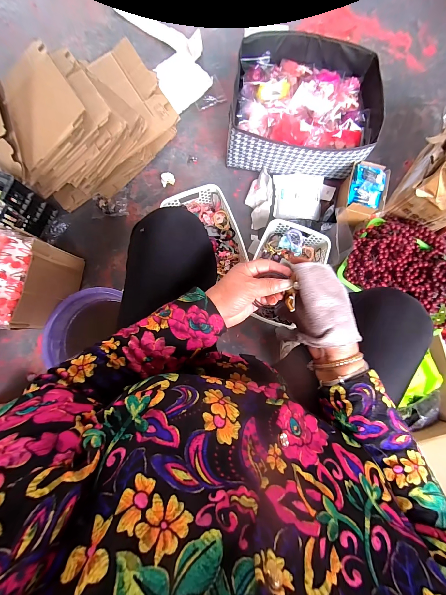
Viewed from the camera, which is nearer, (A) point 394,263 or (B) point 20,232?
(B) point 20,232

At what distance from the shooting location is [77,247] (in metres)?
0.832

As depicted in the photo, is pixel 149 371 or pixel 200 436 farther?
pixel 149 371

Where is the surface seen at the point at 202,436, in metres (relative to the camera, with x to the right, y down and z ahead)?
(-0.017, 0.111, 0.201)

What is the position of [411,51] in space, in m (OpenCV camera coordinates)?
(0.707, -0.923, 0.942)

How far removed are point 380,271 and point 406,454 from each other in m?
0.565

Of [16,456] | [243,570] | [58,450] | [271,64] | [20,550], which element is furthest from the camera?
[271,64]

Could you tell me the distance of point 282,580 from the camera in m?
0.139

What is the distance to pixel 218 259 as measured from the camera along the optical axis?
2.468ft

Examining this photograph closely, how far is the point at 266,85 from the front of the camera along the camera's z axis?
74.3 cm

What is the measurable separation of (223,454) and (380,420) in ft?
0.650

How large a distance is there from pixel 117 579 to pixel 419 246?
935 mm

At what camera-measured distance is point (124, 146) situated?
779 mm

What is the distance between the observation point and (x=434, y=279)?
0.692 meters

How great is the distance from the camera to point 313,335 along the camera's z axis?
0.315 meters

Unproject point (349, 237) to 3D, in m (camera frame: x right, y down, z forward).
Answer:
(0.373, -0.176, 0.738)

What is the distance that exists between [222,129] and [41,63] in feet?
1.735

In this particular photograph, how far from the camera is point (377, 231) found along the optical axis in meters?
0.733

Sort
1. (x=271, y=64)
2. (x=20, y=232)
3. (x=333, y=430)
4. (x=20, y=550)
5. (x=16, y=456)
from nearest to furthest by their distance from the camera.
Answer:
(x=20, y=550) < (x=16, y=456) < (x=333, y=430) < (x=20, y=232) < (x=271, y=64)

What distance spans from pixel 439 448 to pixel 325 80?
1.134 m

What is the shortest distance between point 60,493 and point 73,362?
184mm

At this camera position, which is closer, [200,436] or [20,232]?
[200,436]

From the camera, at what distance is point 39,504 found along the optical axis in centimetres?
12.7
